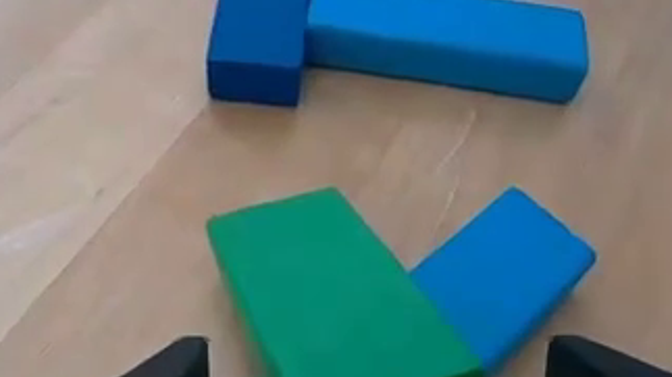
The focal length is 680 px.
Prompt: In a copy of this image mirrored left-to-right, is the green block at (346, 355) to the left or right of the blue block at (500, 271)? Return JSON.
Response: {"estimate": "right"}

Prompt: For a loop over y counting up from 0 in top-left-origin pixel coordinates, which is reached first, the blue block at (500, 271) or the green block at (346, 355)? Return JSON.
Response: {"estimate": "the blue block"}

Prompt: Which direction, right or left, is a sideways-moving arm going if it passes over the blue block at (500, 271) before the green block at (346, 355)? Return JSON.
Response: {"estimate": "left"}

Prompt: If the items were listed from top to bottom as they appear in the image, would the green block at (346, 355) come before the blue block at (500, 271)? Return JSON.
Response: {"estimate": "no"}

